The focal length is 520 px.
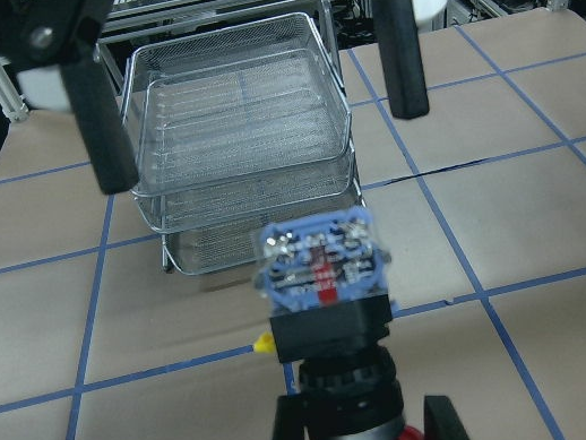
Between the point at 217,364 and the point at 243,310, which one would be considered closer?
the point at 217,364

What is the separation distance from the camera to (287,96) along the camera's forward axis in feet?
2.552

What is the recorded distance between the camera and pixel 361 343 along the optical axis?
0.144 m

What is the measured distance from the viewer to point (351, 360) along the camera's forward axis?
14.5 cm

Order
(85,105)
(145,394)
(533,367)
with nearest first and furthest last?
(85,105) < (533,367) < (145,394)

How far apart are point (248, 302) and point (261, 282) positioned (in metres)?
0.521

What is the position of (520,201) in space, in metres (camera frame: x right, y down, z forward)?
(0.319, -0.026, 0.716)

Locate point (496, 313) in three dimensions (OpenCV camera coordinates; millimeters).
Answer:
(234, 108, 588)

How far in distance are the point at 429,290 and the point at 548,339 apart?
0.143 m

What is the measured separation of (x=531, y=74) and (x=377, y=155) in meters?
0.365

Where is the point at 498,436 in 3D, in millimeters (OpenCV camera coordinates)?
(197, 208, 485)

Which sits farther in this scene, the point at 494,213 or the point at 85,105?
the point at 494,213

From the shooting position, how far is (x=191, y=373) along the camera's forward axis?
1.960 feet

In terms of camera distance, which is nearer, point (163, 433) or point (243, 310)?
point (163, 433)

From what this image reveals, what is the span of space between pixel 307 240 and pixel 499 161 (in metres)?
0.719

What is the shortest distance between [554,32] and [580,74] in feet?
0.579

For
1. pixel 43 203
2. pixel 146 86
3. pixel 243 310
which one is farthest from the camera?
pixel 43 203

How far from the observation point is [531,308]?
0.585 metres

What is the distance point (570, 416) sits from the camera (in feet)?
1.597

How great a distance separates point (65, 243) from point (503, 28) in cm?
95.8

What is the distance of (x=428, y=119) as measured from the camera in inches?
35.48

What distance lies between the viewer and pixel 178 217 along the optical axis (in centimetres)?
68.6

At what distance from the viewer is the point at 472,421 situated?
501mm
